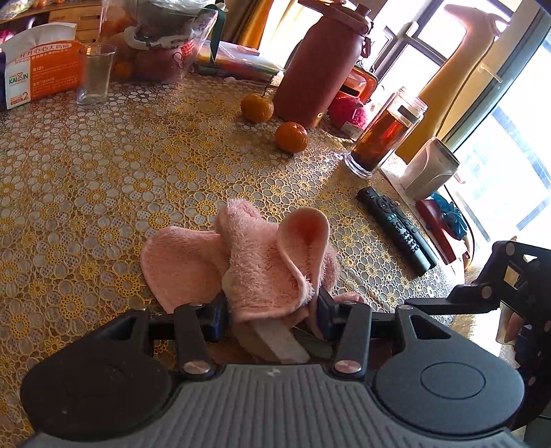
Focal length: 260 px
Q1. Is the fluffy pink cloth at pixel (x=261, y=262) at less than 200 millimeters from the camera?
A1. Yes

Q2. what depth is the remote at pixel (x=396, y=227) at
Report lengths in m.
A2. 0.351 meters, roughly.

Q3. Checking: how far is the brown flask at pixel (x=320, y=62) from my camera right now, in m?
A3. Roughly 0.352 meters.

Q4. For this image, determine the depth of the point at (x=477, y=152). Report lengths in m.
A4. The camera is 1.825 meters from the point at (x=477, y=152).

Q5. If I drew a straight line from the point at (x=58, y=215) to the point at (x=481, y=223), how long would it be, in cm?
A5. Just about 298.8 centimeters.

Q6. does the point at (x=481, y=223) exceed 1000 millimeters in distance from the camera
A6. Yes

